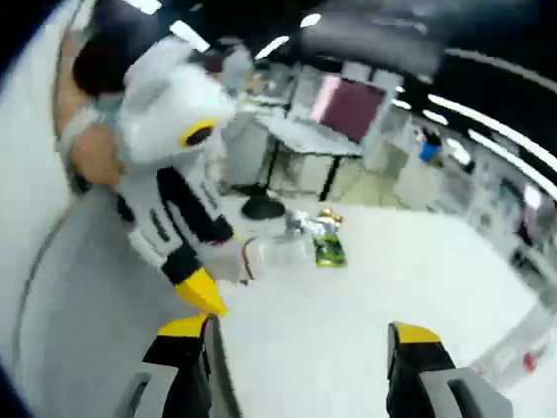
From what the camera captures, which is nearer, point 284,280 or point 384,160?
point 284,280

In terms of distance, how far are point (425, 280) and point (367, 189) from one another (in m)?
2.181

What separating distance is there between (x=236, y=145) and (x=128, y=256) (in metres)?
1.499

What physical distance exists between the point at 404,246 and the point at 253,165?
1612 millimetres

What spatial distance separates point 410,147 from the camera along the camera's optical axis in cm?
222.4

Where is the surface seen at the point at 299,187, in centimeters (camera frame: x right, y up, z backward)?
(23.2, 23.5, -229.5)

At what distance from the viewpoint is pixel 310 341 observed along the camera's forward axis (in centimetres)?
22.8

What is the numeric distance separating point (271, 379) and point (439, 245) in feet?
1.567

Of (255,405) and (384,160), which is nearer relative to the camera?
(255,405)

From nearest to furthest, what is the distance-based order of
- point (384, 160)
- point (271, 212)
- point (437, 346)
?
point (437, 346) → point (271, 212) → point (384, 160)

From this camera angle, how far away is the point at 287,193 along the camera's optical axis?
2.161m

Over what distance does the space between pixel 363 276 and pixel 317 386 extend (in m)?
0.206

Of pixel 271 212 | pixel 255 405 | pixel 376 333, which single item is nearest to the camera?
pixel 255 405

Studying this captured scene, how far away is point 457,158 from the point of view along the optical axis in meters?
1.289

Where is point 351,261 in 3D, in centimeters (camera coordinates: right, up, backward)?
(13.3, -9.5, -35.9)

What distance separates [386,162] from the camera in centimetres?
265.6

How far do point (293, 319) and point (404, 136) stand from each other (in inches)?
112.26

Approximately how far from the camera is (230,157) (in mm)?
1725

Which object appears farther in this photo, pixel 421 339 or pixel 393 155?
pixel 393 155

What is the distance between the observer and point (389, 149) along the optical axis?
255.6cm

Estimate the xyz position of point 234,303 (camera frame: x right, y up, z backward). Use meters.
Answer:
(-0.066, -0.134, -0.279)

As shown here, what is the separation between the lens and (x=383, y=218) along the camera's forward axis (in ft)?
1.638

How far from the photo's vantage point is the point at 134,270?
0.304 m
